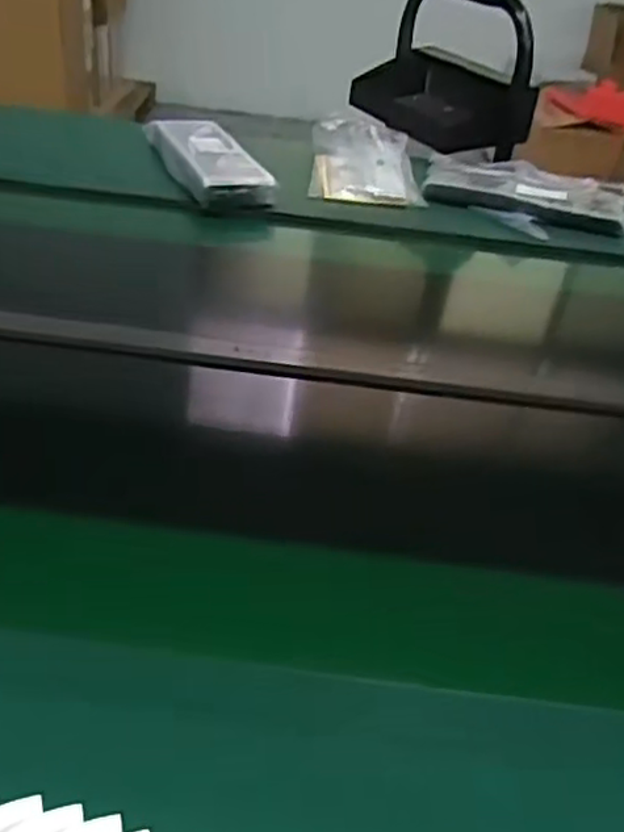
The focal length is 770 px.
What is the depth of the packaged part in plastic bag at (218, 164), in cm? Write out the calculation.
Edges: (161, 119), (256, 208)
Physical span ≈ 20.9 cm
Apparent span = √((256 − 161)² + (208 − 119)²) = 130 px
Distance = focal length × physical span ÷ apparent span = 770 × 20.9 ÷ 130 = 123.8 cm
